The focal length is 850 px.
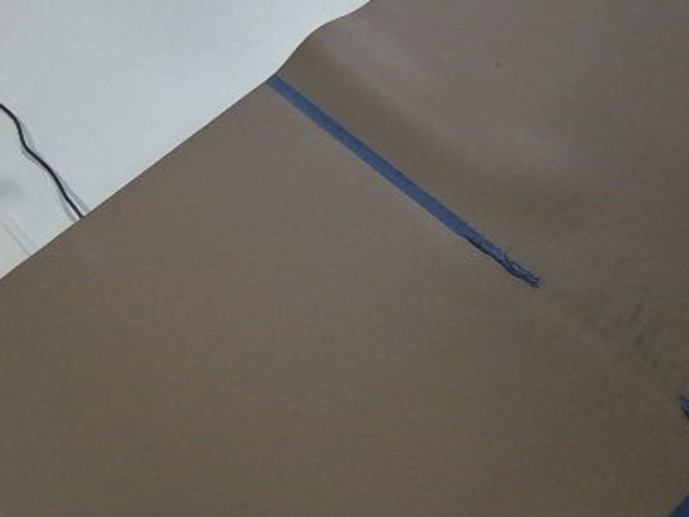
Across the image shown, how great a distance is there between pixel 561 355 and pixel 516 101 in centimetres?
19.6

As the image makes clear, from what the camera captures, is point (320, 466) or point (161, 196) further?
point (161, 196)

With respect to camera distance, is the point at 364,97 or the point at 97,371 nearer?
the point at 97,371

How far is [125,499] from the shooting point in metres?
0.486

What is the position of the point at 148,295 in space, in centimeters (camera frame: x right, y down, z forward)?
(-13.0, 2.4, 55.6)

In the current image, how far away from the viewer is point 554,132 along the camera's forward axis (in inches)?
23.61

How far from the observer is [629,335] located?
519 millimetres

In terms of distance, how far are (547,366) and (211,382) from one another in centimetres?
20.3

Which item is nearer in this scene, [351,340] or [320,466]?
[320,466]

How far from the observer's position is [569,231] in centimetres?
55.8

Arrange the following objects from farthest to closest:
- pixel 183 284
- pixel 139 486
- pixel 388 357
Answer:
pixel 183 284 → pixel 388 357 → pixel 139 486

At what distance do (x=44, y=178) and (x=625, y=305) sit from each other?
49.8 cm

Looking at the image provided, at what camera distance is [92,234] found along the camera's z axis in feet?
1.914

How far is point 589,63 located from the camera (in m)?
0.629

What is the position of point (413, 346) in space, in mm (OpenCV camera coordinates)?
(42, 54, 524)

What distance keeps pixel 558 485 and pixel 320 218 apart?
8.93 inches

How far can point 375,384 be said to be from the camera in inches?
20.21

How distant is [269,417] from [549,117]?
28.6cm

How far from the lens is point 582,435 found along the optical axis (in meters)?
0.490

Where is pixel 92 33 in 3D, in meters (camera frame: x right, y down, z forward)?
(-0.249, -0.222, 0.834)

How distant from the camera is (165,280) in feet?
1.840

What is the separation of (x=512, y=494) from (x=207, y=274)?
236mm

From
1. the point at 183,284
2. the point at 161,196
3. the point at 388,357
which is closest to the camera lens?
the point at 388,357
